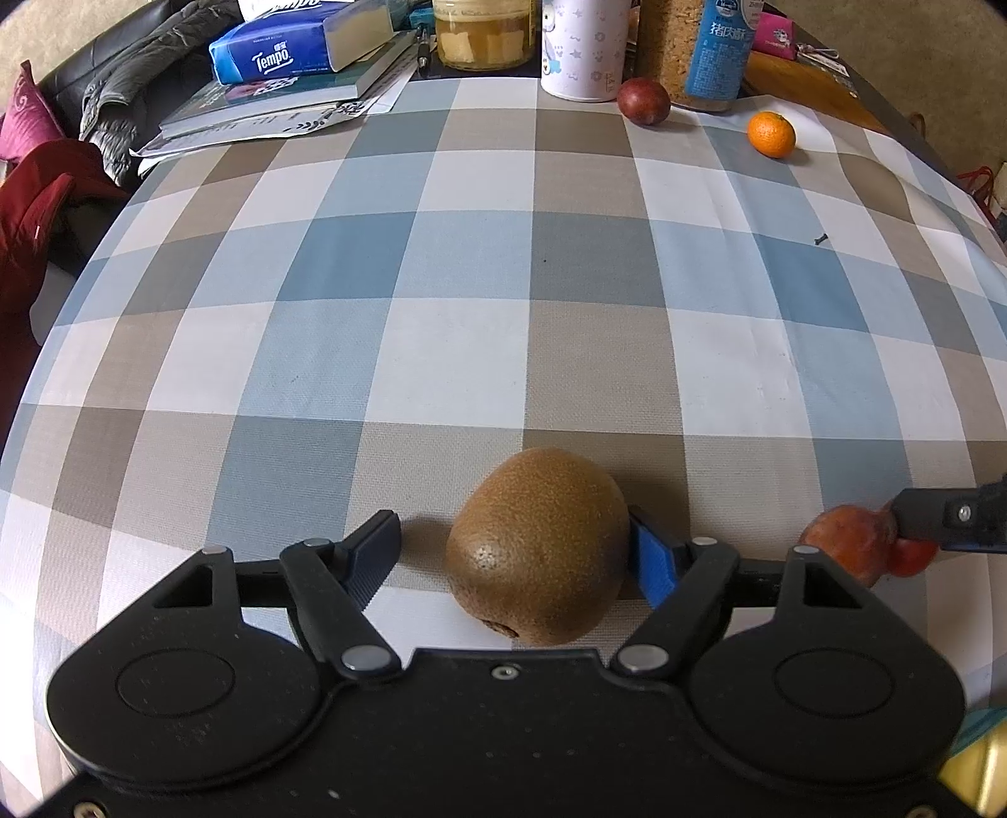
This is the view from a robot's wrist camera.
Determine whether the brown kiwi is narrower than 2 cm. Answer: no
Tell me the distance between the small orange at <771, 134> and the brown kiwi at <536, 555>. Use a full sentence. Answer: The distance from the small orange at <771, 134> to the brown kiwi at <536, 555> is 33.6 cm.
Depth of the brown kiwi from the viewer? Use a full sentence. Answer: From where the picture was taken, the brown kiwi is about 11.2 cm away.
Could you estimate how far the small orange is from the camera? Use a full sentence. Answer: The range from the camera to the small orange is 26.0 cm.
